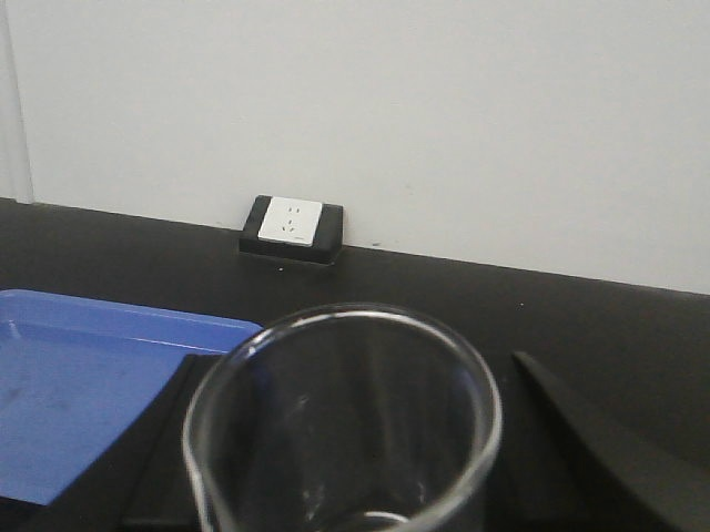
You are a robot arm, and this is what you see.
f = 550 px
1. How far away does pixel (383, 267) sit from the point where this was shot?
841 mm
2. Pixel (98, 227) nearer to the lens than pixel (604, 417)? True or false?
false
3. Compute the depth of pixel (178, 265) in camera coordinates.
795 mm
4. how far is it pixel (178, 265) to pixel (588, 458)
774 mm
